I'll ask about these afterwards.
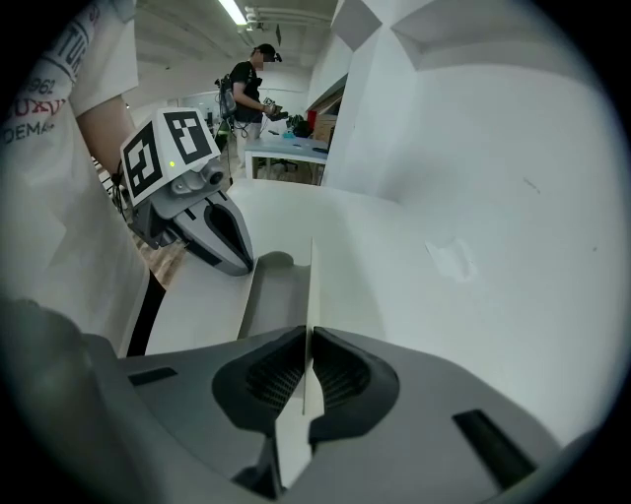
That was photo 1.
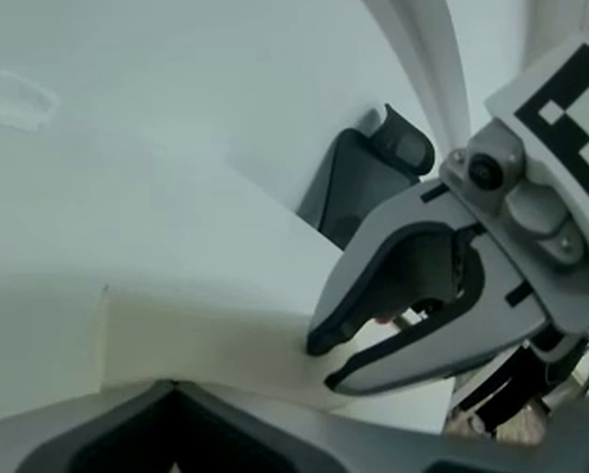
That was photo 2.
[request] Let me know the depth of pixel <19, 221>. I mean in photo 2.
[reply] 13.5 cm.
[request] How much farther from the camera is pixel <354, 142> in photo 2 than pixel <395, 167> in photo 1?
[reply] 45.5 cm.
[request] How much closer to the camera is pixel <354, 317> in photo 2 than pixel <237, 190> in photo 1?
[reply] 20.9 cm.
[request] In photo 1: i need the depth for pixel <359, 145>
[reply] 55.5 cm.
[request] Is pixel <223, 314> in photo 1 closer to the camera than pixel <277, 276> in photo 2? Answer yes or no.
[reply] Yes.
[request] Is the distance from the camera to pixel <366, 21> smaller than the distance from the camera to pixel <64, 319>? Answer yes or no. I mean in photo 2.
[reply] No.
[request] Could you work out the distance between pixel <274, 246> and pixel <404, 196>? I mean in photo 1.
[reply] 52.5 cm.
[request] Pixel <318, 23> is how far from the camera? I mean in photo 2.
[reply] 62.9 cm.
